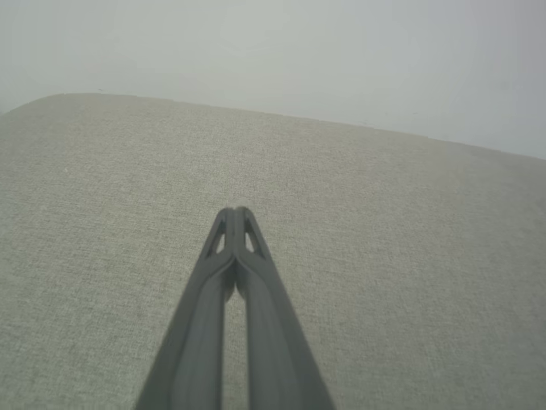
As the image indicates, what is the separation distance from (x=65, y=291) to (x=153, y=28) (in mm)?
582

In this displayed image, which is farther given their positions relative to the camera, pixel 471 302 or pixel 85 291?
pixel 471 302

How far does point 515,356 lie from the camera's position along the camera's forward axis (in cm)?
20.5

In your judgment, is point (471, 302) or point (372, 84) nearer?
point (471, 302)

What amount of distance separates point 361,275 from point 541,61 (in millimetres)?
711

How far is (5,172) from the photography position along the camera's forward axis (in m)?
0.24

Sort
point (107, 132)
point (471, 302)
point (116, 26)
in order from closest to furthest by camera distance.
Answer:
point (471, 302) < point (107, 132) < point (116, 26)

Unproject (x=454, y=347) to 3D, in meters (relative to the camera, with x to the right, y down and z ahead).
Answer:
(0.124, 0.098, 0.200)

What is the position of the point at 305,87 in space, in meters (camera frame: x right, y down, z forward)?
(0.072, -0.265, 0.622)

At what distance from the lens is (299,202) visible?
0.28 m

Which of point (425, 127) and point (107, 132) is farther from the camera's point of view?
point (425, 127)

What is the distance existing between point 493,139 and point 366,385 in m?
0.76

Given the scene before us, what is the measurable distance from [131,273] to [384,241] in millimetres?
211

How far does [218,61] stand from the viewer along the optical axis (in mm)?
586

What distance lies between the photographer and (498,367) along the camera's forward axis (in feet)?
0.65

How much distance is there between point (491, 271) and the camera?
253 mm

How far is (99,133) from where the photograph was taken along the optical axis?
0.32 m

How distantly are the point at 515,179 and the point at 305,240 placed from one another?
1.141ft

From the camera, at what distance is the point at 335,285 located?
0.22 metres

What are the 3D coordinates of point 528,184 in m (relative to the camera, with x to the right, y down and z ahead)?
(0.343, -0.027, 0.389)

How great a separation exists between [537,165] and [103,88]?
878 mm

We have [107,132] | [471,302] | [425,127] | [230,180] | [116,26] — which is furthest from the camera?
[425,127]

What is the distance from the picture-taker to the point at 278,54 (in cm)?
58.0
